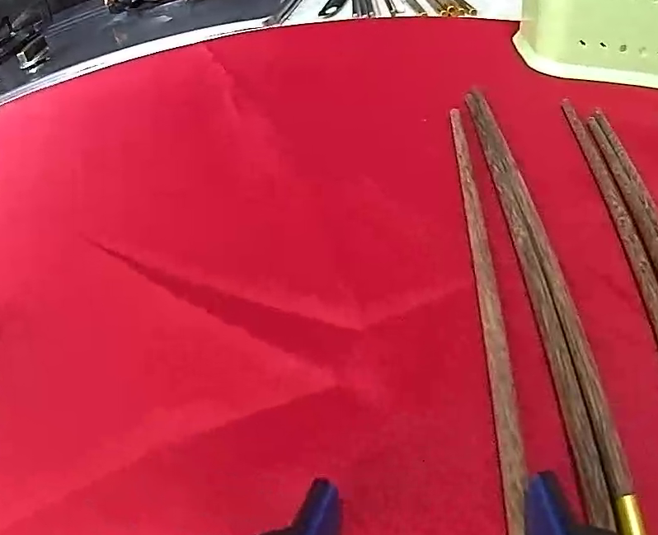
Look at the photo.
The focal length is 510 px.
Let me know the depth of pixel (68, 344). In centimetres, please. 18.7 centimetres
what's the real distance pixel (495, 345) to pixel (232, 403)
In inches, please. 3.3 inches
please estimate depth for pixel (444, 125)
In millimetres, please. 250 millimetres
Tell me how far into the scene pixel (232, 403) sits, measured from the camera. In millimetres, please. 155 millimetres
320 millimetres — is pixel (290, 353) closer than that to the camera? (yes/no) yes
